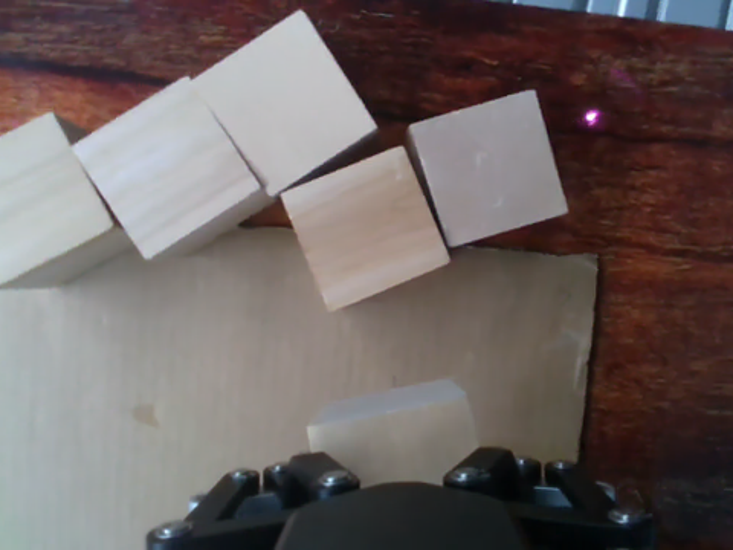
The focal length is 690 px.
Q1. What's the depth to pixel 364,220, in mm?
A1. 313 mm

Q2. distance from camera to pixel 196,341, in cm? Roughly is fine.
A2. 38 cm

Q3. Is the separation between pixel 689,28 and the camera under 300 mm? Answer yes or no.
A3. no

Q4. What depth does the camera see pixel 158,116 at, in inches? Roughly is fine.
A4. 12 in

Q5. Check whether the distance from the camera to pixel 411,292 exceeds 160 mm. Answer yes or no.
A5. yes

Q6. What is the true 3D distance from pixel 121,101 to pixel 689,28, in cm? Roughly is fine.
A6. 30 cm

